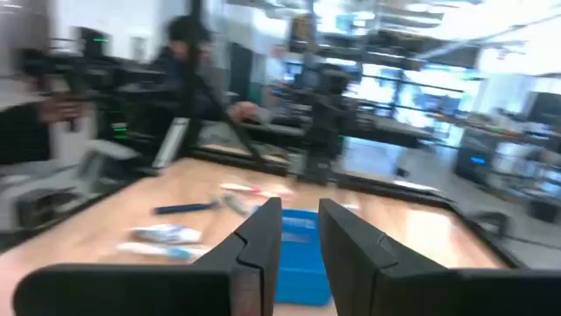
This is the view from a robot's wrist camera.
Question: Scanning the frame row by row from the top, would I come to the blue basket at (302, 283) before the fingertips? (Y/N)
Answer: N

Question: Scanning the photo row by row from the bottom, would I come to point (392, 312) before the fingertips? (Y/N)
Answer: Y

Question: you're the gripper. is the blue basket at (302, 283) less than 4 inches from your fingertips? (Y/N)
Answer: N

